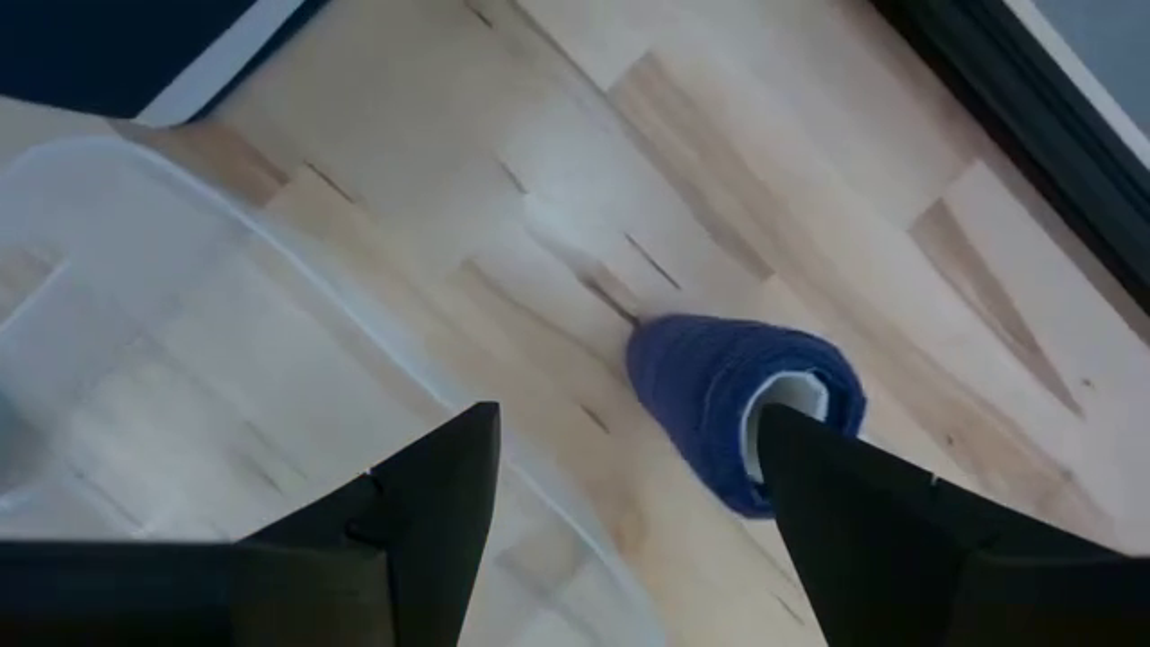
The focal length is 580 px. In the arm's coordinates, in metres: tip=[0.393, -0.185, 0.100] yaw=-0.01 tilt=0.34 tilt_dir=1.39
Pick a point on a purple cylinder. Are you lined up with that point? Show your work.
Purple cylinder: at (737, 405)
Where the gripper would land: (588, 369)
Error right in the picture ~ 0.021 m
Error up in the picture ~ 0.003 m
Picture right, in the arm's axes = (cos(yaw), sin(yaw)) = (cos(-0.01), sin(-0.01)) = (1.000, -0.010)
Picture up, in the arm's axes = (-sin(yaw), cos(yaw)) = (0.010, 1.000)
Move = error right * picture right + error up * picture up = 0.021 * (1.000, -0.010) + 0.003 * (0.010, 1.000) = (0.021, 0.003) m
New position = tip + move = (0.393, -0.185) + (0.021, 0.003) = (0.414, -0.182) m
Distance to move = sqrt(0.021**2 + 0.003**2) = 0.021 m
Lined up (within 0.02 m)? 0.021 >= 0.02, so no
